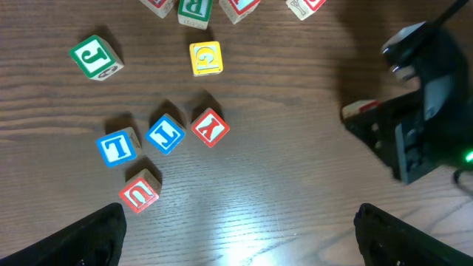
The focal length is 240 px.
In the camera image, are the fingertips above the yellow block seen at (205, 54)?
no
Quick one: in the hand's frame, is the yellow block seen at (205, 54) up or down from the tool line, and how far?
up by 3.7 centimeters
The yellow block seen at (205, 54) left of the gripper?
yes
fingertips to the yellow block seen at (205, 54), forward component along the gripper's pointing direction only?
17.9 centimeters
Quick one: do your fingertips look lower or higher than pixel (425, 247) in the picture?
higher
